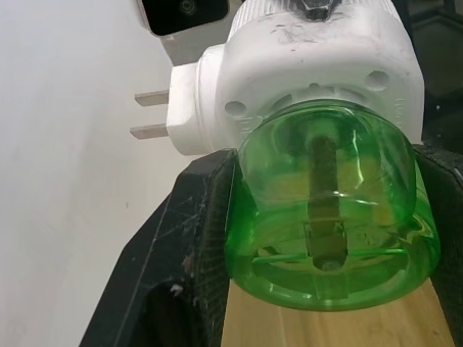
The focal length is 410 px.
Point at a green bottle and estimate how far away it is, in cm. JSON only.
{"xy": [333, 234], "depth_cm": 7.5}
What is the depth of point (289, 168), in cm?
8.1
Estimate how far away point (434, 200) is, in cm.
8.1
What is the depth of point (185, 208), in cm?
7.0
